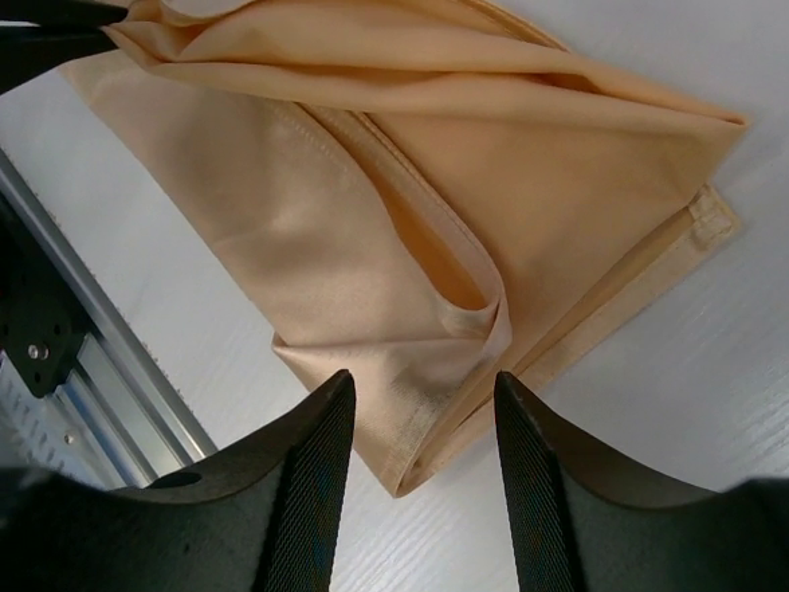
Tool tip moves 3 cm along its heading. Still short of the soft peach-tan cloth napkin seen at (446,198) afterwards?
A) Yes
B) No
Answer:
A
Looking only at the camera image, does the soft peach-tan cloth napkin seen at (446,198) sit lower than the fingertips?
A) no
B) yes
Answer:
A
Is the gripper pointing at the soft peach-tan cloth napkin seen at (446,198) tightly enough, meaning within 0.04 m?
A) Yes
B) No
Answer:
A
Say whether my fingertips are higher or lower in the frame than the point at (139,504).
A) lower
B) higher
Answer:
B
